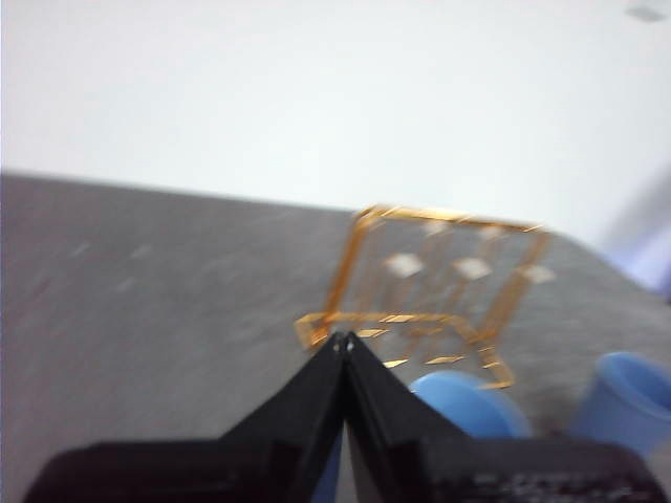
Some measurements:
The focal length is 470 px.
> what depth is the rack at x=430, y=283 at
Answer in cm. Digits only.
68.3
> So is the point at x=451, y=325 further from the camera than 30 cm, would you say? Return a boolean.
True
> Which has the lower depth value, the point at x=496, y=163 or the point at x=92, y=270?
point at x=92, y=270
> Compute the depth of the point at x=303, y=388 in camera coordinates. Answer in cm. Digits only.
9.7
> Find the real distance, not the image one, between the rack at x=430, y=283 and the point at x=496, y=163. Answer in cm. Digits only.
39.5
> Depth of the point at x=392, y=294 from the viewer? Answer in cm. Digits only.
62.3
> Measure how far the point at x=392, y=294 and the point at x=366, y=460 are from each other. Answer in cm. Digits only.
53.4
> What's the depth of the point at x=366, y=460 in this frame? Answer in cm. Digits only.
9.2
